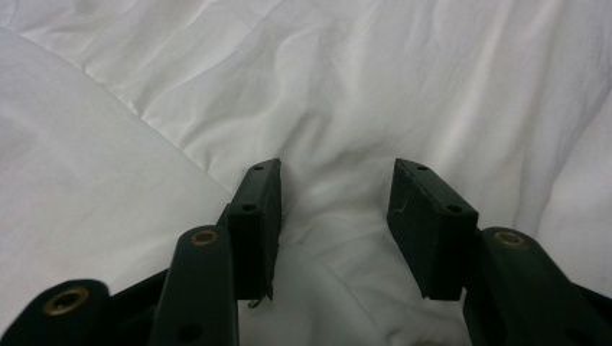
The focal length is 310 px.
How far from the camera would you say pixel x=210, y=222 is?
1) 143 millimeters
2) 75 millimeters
1
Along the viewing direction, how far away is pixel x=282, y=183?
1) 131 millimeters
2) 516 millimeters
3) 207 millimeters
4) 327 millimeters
1
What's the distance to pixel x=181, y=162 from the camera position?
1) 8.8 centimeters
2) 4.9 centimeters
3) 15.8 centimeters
3
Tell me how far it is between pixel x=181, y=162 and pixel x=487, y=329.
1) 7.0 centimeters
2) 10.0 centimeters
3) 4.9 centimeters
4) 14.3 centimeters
4
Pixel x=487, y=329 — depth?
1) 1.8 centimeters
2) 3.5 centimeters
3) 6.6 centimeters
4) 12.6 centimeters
3
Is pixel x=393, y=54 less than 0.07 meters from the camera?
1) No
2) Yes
1
